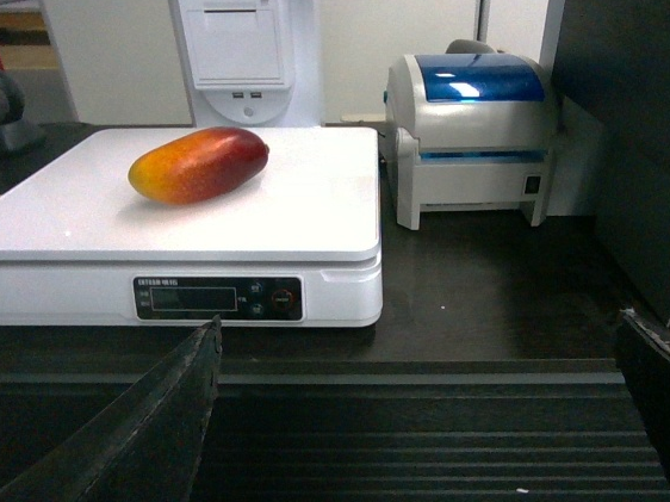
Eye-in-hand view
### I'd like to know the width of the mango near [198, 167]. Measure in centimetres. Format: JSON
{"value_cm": 5.5}

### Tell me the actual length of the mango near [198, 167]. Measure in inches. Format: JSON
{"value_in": 4.5}

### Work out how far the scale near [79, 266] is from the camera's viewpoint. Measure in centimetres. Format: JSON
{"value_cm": 37.3}

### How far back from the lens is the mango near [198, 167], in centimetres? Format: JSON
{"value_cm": 40.3}

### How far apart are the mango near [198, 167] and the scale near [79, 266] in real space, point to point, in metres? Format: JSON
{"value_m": 0.119}

